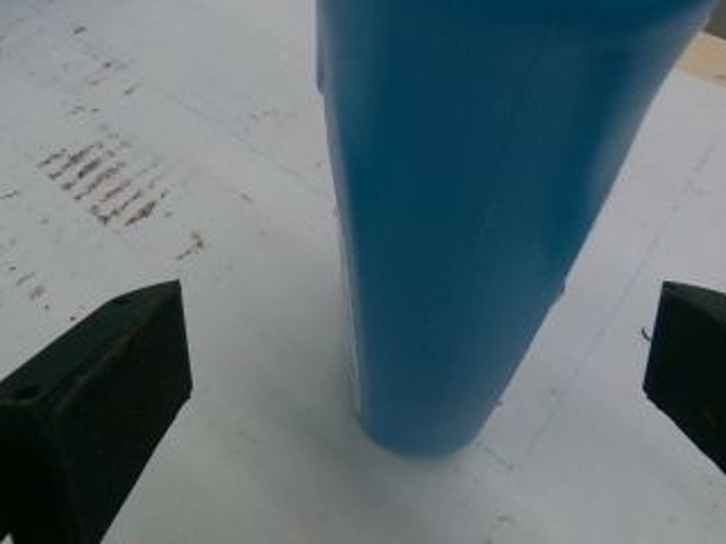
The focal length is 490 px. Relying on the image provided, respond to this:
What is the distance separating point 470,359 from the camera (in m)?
0.103

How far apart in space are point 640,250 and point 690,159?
0.232ft

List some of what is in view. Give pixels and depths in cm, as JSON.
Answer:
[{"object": "blue bottle", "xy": [445, 216], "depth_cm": 6.9}, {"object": "white sheet", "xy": [60, 94], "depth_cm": 27.9}]

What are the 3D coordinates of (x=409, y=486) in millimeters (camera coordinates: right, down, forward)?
(15, 71, 163)

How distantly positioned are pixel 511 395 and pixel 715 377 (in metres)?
0.106

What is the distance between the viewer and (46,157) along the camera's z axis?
0.824ft

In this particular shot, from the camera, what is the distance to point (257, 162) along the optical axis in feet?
0.810

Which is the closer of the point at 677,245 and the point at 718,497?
the point at 718,497

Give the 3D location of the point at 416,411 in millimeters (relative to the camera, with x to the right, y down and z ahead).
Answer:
(14, 36, 129)

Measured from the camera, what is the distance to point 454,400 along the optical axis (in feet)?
0.394

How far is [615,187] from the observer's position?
23.5 cm

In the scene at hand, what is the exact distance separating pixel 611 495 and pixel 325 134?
0.662 ft

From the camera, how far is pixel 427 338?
0.317 feet

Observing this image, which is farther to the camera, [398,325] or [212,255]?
[212,255]

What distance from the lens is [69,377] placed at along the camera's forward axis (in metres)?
0.062

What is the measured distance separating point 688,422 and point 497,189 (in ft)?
0.188

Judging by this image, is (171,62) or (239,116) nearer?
(239,116)

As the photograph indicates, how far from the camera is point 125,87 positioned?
11.09 inches
